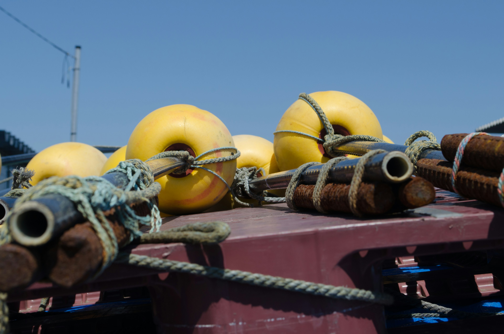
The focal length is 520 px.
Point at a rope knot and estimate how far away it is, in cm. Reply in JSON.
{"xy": [245, 188], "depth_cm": 157.0}
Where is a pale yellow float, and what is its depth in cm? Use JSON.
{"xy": [192, 140], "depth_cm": 131.1}
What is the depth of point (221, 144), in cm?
135.7
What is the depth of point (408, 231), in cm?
77.7
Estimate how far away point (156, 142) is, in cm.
128.9
